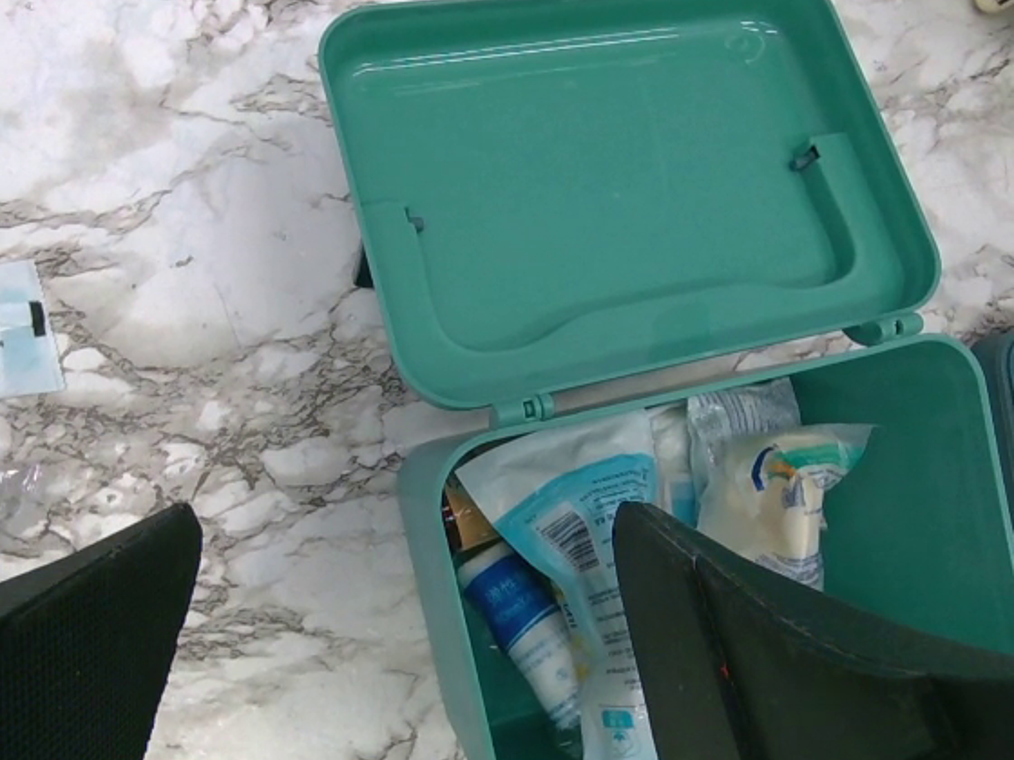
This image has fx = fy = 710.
(1) Does the small bottle at pixel (497,579) measure wider than 2.4 inches across? Reply YES or NO.
Solution: NO.
(2) Which object has the greater depth, the small bottle at pixel (497,579) or the white packet at pixel (770,480)?
Solution: The small bottle.
(3) How much length does the small bottle at pixel (497,579) have? Roughly is fine.
Solution: About 3 inches.
